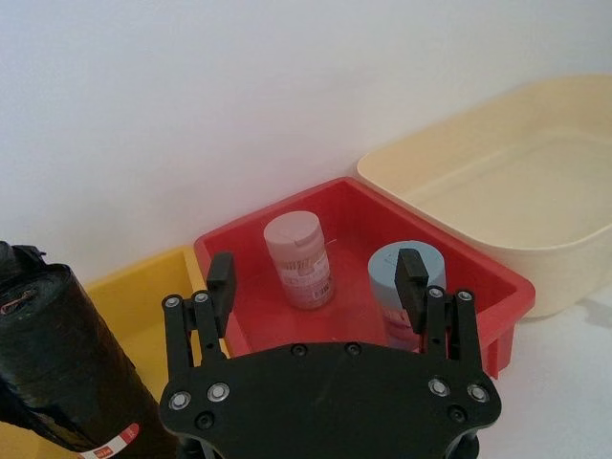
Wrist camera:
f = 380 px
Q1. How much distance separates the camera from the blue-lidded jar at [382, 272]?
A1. 25.6 centimetres

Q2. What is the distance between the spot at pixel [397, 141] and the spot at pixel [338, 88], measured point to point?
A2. 10.9 centimetres

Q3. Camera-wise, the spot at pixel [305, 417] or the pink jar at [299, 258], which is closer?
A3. the spot at pixel [305, 417]

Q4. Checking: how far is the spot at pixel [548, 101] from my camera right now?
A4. 53.1 centimetres

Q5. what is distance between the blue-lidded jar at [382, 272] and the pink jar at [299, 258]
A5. 8.8 centimetres

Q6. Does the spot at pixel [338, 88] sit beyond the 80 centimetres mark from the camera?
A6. no

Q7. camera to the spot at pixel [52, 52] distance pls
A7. 28.2 centimetres

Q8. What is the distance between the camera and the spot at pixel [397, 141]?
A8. 46.7 centimetres

